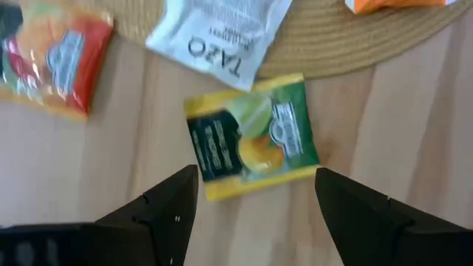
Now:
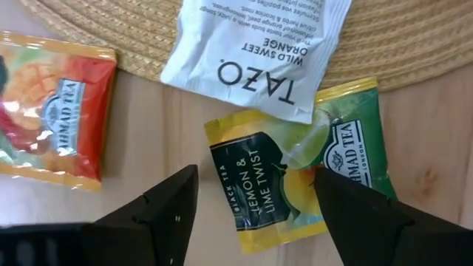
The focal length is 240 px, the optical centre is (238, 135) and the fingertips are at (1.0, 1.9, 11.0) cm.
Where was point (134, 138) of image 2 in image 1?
[119, 86]
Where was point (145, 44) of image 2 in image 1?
[137, 16]
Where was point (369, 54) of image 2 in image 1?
[297, 50]
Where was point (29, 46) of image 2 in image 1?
[45, 2]
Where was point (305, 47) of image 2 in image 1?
[251, 37]
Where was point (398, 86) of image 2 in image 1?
[316, 76]
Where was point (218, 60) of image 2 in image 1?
[189, 36]
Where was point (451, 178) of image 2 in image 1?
[345, 145]
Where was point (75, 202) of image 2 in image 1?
[62, 130]
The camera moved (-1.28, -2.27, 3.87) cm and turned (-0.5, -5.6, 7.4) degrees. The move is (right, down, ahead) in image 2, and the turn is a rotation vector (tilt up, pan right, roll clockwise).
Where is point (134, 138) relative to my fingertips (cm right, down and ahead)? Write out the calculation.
Match in image 1: (119, 86)
Lens distortion: small
Without the rotation = (119, 86) rotated by (0.5, 5.6, -7.4) degrees = (142, 100)
Parallax in y = 100 - 138 = -38 px
Pixels from centre = 100 - 135 = -35 px
Depth = (focal length * move down - pixels from centre * move ahead) / parallax = (240 * (-2.27) - (-35) * 3.87) / (-38) = (-544.8 - (-135.45)) / (-38) = -409.35 / (-38) = 10.8 cm
Right of the camera = (x - centre x) * depth / focal length = (134 - 238) * 10.8 / 240 = -4.7 cm
Down from the camera = (y - centre y) * depth / focal length = (138 - 135) * 10.8 / 240 = 0.1 cm
From the fingertips = (right, down, depth) - fingertips = (-4.7, 0.1, 10.8) - (1.0, 1.9, 11.0) = (-5.7, -1.8, -0.2) cm
Would closing now pinch that exact spot? no
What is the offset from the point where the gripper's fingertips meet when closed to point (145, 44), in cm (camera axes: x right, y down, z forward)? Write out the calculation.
Match in image 1: (137, 16)
Lens distortion: small, but the point shifts too little to triangulate reliably
Estimated depth ~ 10.1 cm
Right of the camera = (x - centre x) * depth / focal length = (145 - 238) * 10.1 / 240 = -3.9 cm
Down from the camera = (y - centre y) * depth / focal length = (44 - 135) * 10.1 / 240 = -3.8 cm
From the fingertips = (right, down, depth) - fingertips = (-3.9, -3.8, 10.1) - (1.0, 1.9, 11.0) = (-4.9, -5.7, -0.9) cm
Would closing now pinch that exact spot? no
